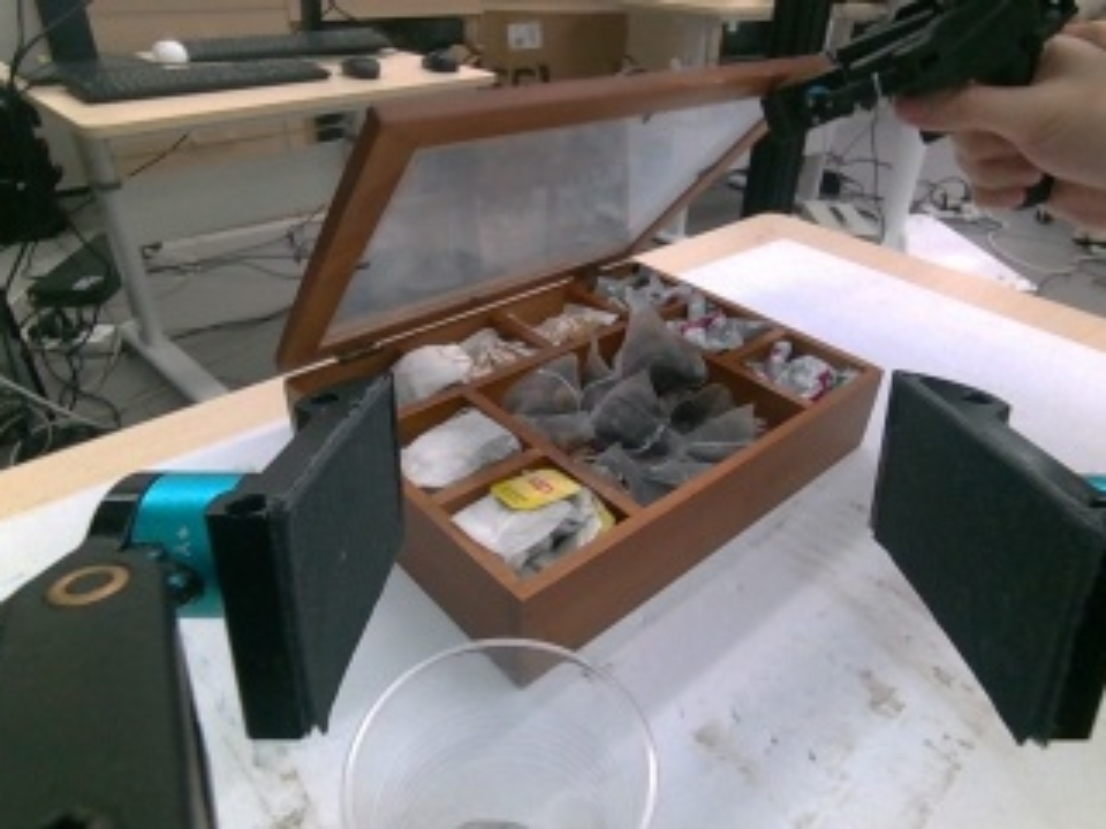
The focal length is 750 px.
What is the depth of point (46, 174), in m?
2.357
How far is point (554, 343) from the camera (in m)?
0.427
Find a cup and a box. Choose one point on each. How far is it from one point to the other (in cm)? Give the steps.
Cup: at (506, 744), depth ≈ 21.2 cm
Box: at (520, 181), depth ≈ 32.9 cm
Gap in the image plane ≈ 19.6 cm
Depth gap = 32.9 − 21.2 = 11.7 cm
Total distance = √(gap in the image plane² + depth gap²) = √(19.6² + 11.7²) = 22.8 cm
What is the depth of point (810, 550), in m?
0.364
